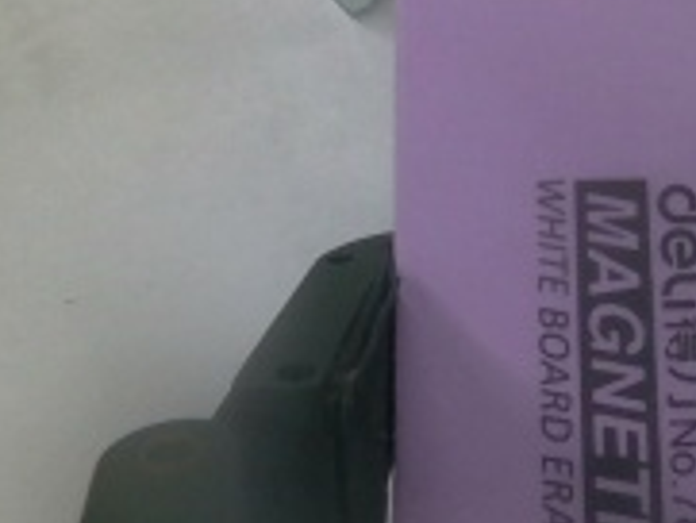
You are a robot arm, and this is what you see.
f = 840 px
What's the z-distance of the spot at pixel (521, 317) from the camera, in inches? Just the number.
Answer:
3.4
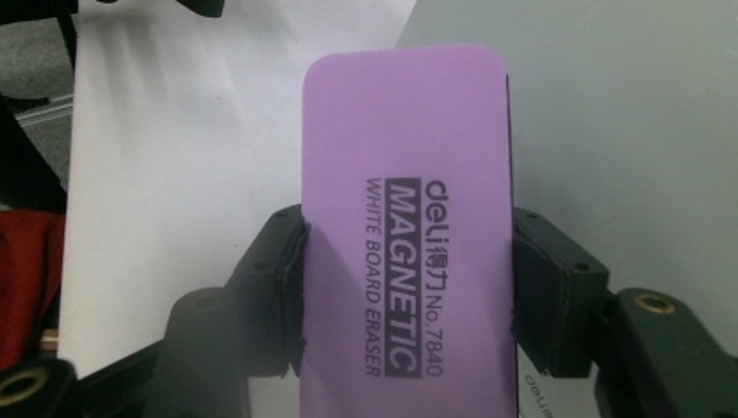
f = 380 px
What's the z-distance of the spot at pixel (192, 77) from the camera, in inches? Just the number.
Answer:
10.4
